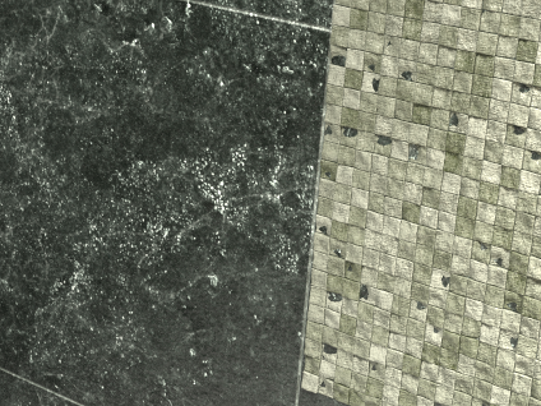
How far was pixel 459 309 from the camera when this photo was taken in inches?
43.7

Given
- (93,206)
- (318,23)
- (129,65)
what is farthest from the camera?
(93,206)

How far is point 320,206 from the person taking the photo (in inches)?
46.8

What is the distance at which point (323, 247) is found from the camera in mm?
1197

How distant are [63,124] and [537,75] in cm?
63

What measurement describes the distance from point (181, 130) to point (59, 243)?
0.27 metres

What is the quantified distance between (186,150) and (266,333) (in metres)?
0.23

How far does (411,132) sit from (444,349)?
8.9 inches

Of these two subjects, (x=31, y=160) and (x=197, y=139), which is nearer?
(x=197, y=139)

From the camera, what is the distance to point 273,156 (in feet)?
3.98

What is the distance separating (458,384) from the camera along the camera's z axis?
1.13m

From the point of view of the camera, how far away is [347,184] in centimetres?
116

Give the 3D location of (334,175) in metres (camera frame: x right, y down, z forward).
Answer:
(0.07, -0.03, 1.17)

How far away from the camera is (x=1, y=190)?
4.88ft

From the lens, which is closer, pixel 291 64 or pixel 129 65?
pixel 291 64

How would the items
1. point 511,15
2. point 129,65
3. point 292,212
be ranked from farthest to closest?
point 129,65
point 292,212
point 511,15

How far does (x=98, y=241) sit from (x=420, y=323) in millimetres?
452

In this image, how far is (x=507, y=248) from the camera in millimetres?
1065

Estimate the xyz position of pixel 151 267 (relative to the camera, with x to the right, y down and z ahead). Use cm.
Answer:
(-14, 8, 136)

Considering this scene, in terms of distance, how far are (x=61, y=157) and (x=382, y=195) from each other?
1.51ft

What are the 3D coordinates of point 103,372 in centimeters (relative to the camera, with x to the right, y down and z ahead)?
(-21, 21, 145)

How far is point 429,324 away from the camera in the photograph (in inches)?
44.9

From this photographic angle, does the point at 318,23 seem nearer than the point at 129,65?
Yes
